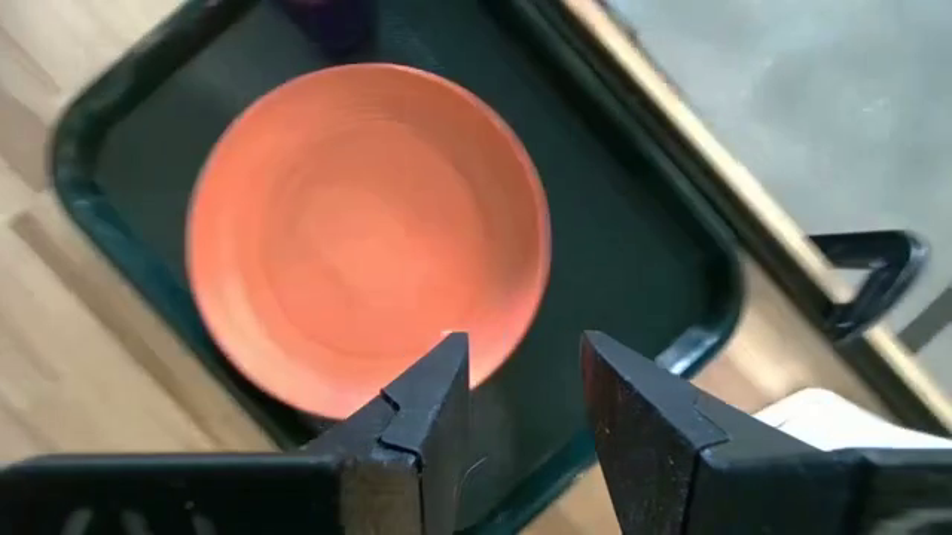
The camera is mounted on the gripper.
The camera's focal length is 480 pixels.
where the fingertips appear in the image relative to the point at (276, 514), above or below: above
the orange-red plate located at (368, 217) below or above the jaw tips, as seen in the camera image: above
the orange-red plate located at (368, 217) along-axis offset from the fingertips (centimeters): 26.1
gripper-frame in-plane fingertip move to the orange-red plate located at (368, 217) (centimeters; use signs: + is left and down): (+10.0, +3.6)
